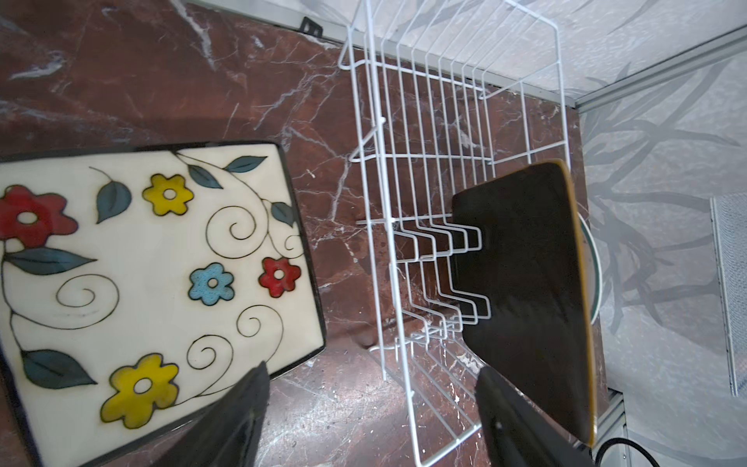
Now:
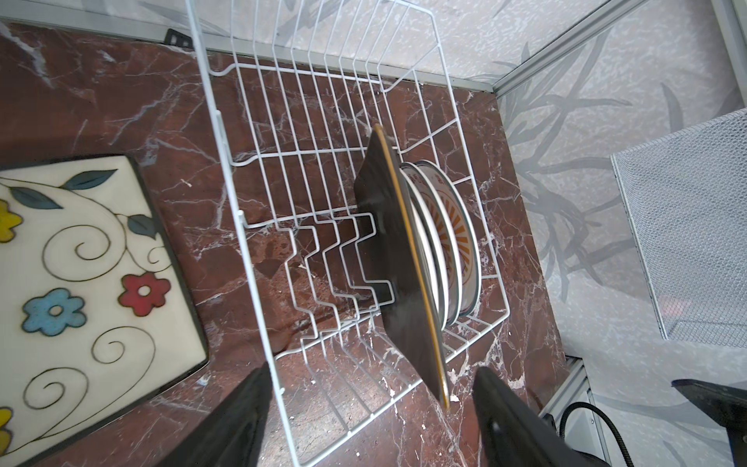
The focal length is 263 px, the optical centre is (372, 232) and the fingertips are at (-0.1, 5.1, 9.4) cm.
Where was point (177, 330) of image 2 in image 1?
[302, 315]
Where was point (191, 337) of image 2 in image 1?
[313, 323]
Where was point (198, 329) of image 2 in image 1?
[319, 316]
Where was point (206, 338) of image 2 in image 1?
[324, 326]
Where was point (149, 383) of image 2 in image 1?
[280, 360]
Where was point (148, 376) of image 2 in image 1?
[278, 353]
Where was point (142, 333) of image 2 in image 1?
[274, 313]
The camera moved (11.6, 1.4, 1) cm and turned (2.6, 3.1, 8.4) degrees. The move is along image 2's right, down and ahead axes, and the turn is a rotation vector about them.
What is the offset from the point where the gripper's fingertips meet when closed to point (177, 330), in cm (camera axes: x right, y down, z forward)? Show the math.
Match in image 1: (302, 315)
Lens distortion: small
Corrected for the turn = (302, 315) rotated by (-2.6, -3.1, -8.4) degrees = (300, 340)
Disparity in x = 300 - 177 = 123 px
Pixels from centre = 300 - 372 = -72 px
Depth = (focal length × move right - pixels from centre × move ahead) / disparity = (263 × 11.6 - (-72) × 1) / 123 = (3050.8 - (-72)) / 123 = 3122.8 / 123 = 25.4 cm
Right of the camera ≈ -18.9 cm
Down from the camera ≈ 8.9 cm
From the fingertips = (right, down, depth) - fingertips = (-18.9, 8.9, 25.4) - (-0.1, 5.1, 9.4) = (-18.8, 3.8, 16.0) cm
Between the fingers? no
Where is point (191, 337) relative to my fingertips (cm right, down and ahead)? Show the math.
Match in image 1: (313, 323)
Lens distortion: small
Corrected for the turn = (313, 323) rotated by (-2.6, -3.1, -8.4) degrees = (312, 347)
Disparity in x = 312 - 191 = 121 px
Pixels from centre = 312 - 372 = -60 px
Depth = (focal length × move right - pixels from centre × move ahead) / disparity = (263 × 11.6 - (-60) × 1) / 121 = (3050.8 - (-60)) / 121 = 3110.8 / 121 = 25.7 cm
Right of the camera ≈ -17.8 cm
Down from the camera ≈ 9.6 cm
From the fingertips = (right, down, depth) - fingertips = (-17.8, 9.6, 25.7) - (-0.1, 5.1, 9.4) = (-17.7, 4.5, 16.3) cm
Between the fingers? no
